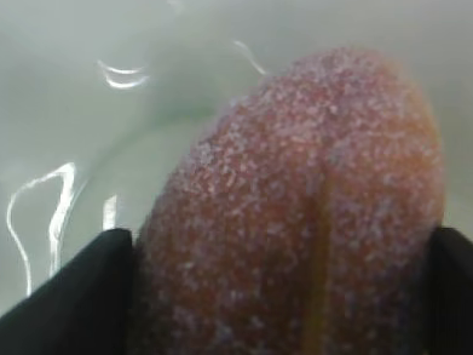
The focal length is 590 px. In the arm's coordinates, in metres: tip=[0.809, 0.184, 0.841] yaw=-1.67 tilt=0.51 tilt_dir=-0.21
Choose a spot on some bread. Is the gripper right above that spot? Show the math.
Bread: pixel (280, 297)
Spot straight below the gripper: (279, 271)
Error right in the picture ≈ -0.002 m
Error up in the picture ≈ -0.001 m
Picture right, in the arm's axes = (cos(yaw), sin(yaw)) = (cos(-1.67), sin(-1.67)) = (-0.099, -0.995)
Picture up, in the arm's axes = (-sin(yaw), cos(yaw)) = (0.995, -0.099)
Move = error right × picture right + error up × picture up = -0.002 × (-0.099, -0.995) + (-0.001) × (0.995, -0.099) = (-0.001, 0.002) m
New position = tip + move = (0.809, 0.184) + (-0.001, 0.002) = (0.808, 0.186) m
Length of the move = √((-0.001)² + 0.002²) = 0.002 m
Lined up (within 0.02 m)? 0.002 < 0.02, so yes
